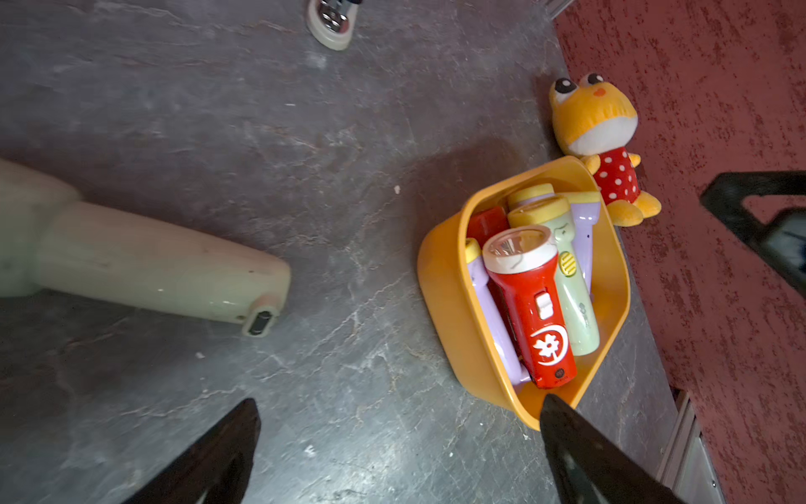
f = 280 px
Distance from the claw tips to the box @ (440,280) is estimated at 112 millimeters.
